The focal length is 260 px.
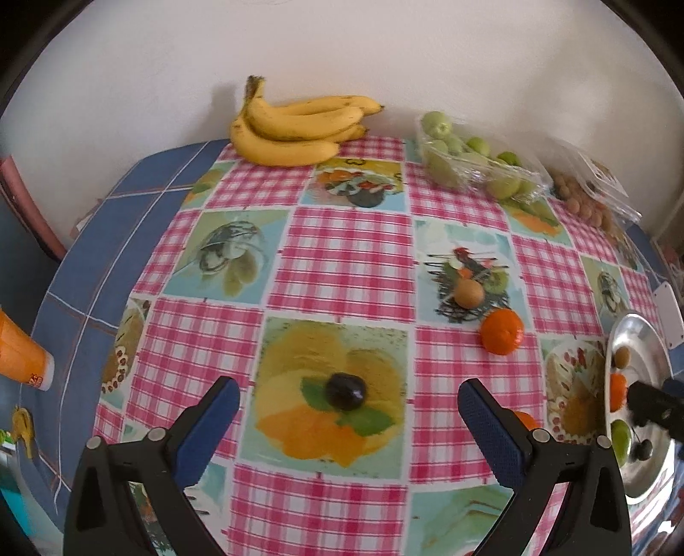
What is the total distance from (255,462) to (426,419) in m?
0.127

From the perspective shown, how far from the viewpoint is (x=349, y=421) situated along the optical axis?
0.560 feet

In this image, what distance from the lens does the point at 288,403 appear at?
0.579 ft

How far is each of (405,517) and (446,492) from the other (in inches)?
1.36

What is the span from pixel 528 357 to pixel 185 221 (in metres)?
0.397

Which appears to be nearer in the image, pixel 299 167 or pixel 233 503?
pixel 233 503

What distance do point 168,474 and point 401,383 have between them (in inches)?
6.45

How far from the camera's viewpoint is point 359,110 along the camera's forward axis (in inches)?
10.99

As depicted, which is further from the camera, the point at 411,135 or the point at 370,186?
the point at 411,135

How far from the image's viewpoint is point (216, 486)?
140 mm

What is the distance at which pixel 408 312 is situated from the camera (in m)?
0.212

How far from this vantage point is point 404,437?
0.164 metres

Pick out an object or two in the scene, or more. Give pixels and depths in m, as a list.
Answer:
- dark plum (346, 391): 0.159 m
- loose mandarin (502, 338): 0.171 m
- brown kiwi-like fruit (469, 292): 0.201 m

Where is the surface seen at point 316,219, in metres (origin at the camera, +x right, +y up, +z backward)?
(-0.031, 0.085, -0.262)

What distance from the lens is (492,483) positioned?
0.141 m

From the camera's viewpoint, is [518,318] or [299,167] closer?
[518,318]

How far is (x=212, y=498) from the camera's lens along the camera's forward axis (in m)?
0.134

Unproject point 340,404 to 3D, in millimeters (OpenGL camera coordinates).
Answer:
(-4, -67, -162)
